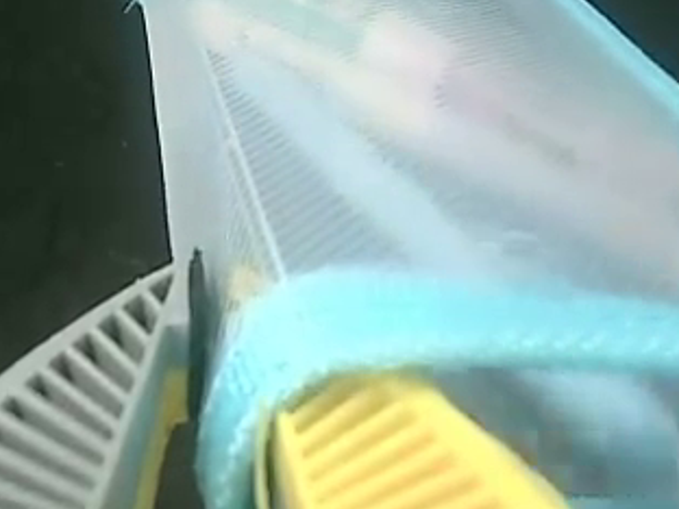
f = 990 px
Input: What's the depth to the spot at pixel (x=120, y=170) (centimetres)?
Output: I'd estimate 28.4 centimetres.
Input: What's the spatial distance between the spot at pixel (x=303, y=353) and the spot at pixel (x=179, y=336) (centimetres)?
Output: 2.1 centimetres
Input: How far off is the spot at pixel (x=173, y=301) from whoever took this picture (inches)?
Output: 5.1 inches from the camera.
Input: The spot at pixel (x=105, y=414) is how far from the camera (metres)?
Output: 0.105 metres.
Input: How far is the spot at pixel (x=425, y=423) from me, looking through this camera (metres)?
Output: The camera is 0.103 metres from the spot at pixel (x=425, y=423).
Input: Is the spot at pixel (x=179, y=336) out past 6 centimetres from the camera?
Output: Yes
